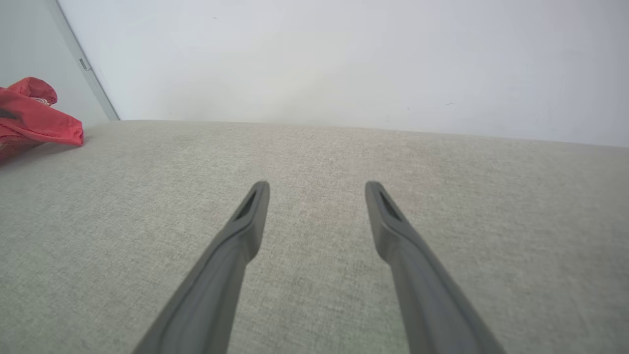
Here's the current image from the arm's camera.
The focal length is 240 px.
- Identify the one closer to the camera: the spot at (551,283) or the spot at (546,147). Format: JSON
- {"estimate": "spot at (551,283)"}
- is the spot at (58,149) closer than 150 mm to the camera
Format: JSON
- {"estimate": false}
- What's the camera depth reading for the spot at (571,81)? Measure in millimetres. Roughly is fine. Format: JSON
- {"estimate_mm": 364}
- What's the distance between the spot at (119,73) and the spot at (58,149)? Measure in millimetres. Roughly is fine. Format: JSON
- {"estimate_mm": 475}
